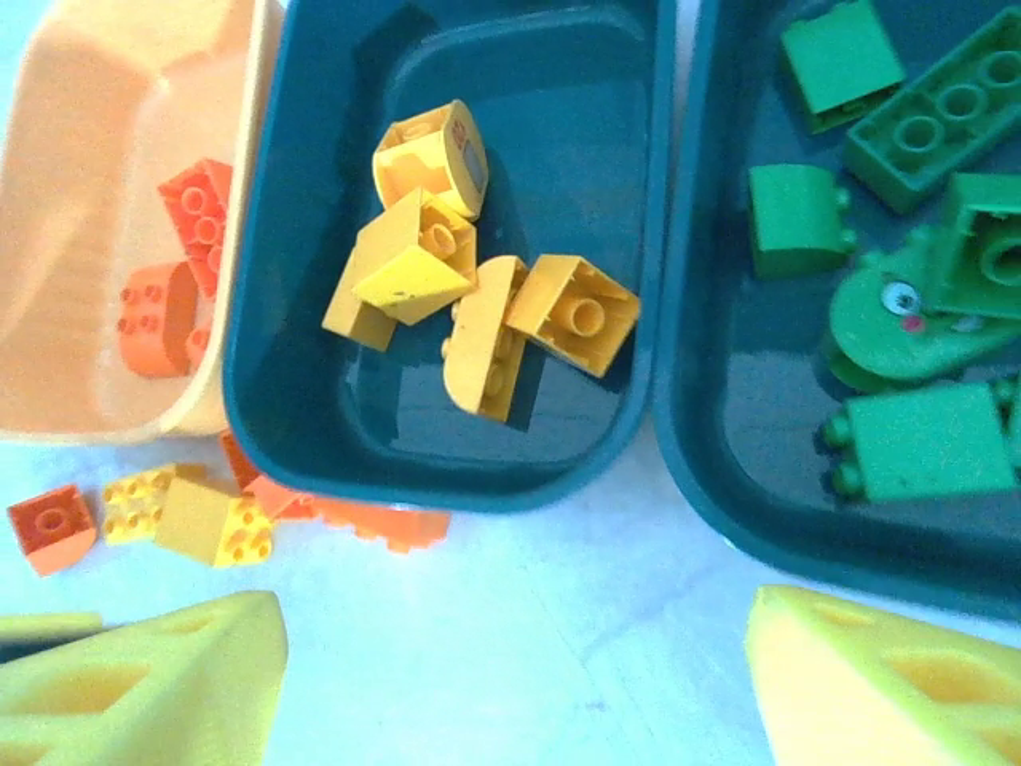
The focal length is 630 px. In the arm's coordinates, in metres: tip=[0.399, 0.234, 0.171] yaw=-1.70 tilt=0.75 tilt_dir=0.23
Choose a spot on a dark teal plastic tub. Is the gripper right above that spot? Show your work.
Dark teal plastic tub: at (565, 83)
Where the gripper would land: (644, 568)
Offset right in the image: about -0.020 m
Offset up in the image: about 0.213 m
Image right, in the arm's axes = (cos(yaw), sin(yaw)) = (cos(-1.70), sin(-1.70)) = (-0.129, -0.992)
Image up, in the arm's axes = (-sin(yaw), cos(yaw)) = (0.992, -0.129)
Move = offset right * image right + offset up * image up = -0.020 * (-0.129, -0.992) + 0.213 * (0.992, -0.129) = (0.214, -0.008) m
Target = tip + move = (0.399, 0.234) + (0.214, -0.008) = (0.613, 0.226) m
Distance to move = sqrt(0.214^2 + (-0.008)^2) = 0.214 m
Lined up (within 0.02 m)? 0.214 >= 0.02, so no
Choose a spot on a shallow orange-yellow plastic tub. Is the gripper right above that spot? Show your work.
Shallow orange-yellow plastic tub: at (136, 88)
Where the gripper would land: (644, 568)
Offset right in the image: about -0.273 m
Offset up in the image: about 0.272 m
Image right, in the arm's axes = (cos(yaw), sin(yaw)) = (cos(-1.70), sin(-1.70)) = (-0.129, -0.992)
Image up, in the arm's axes = (-sin(yaw), cos(yaw)) = (0.992, -0.129)
Move = offset right * image right + offset up * image up = -0.273 * (-0.129, -0.992) + 0.272 * (0.992, -0.129) = (0.305, 0.236) m
Target = tip + move = (0.399, 0.234) + (0.305, 0.236) = (0.704, 0.470) m
Distance to move = sqrt(0.305^2 + 0.236^2) = 0.386 m
Lined up (within 0.02 m)? 0.386 >= 0.02, so no
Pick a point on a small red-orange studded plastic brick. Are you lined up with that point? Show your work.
Small red-orange studded plastic brick: at (55, 527)
Where the gripper would land: (644, 568)
Offset right in the image: about -0.301 m
Offset up in the image: about 0.019 m
Image right, in the arm's axes = (cos(yaw), sin(yaw)) = (cos(-1.70), sin(-1.70)) = (-0.129, -0.992)
Image up, in the arm's axes = (-sin(yaw), cos(yaw)) = (0.992, -0.129)
Move = offset right * image right + offset up * image up = -0.301 * (-0.129, -0.992) + 0.019 * (0.992, -0.129) = (0.058, 0.296) m
Target = tip + move = (0.399, 0.234) + (0.058, 0.296) = (0.457, 0.530) m
Distance to move = sqrt(0.058^2 + 0.296^2) = 0.302 m
Lined up (within 0.02 m)? 0.302 >= 0.02, so no
